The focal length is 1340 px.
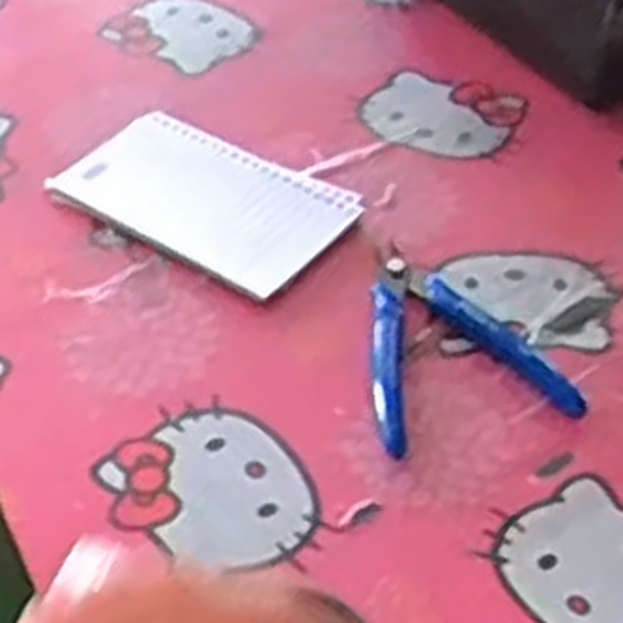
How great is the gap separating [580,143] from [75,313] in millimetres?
286

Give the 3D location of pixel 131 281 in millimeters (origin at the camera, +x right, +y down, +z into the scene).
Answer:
(-81, -14, 601)

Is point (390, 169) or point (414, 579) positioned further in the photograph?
point (390, 169)

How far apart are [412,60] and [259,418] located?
280 millimetres

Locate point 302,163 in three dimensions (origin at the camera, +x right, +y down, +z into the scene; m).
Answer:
(-0.005, -0.074, 0.669)

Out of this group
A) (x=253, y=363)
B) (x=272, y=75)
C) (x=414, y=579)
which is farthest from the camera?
(x=272, y=75)

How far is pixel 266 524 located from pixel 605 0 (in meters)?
0.339

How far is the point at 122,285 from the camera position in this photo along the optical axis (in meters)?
0.599

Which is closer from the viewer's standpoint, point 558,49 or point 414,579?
point 414,579

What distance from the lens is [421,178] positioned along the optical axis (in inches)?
26.00

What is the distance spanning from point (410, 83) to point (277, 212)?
0.450ft

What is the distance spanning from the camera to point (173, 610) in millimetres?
262

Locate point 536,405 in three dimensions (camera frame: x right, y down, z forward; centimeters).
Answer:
(9.3, 3.8, 56.2)

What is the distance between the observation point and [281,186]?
644 millimetres

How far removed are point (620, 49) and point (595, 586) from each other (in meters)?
0.309

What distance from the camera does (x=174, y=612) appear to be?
262mm

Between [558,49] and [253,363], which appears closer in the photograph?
[253,363]

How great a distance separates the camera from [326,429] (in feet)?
1.775

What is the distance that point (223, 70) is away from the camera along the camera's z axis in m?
0.734

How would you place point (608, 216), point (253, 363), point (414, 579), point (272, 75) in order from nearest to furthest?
point (414, 579) → point (253, 363) → point (608, 216) → point (272, 75)

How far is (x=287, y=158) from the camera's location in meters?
0.671

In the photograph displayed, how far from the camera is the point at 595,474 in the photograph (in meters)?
0.533

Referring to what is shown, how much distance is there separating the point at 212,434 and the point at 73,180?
172 millimetres
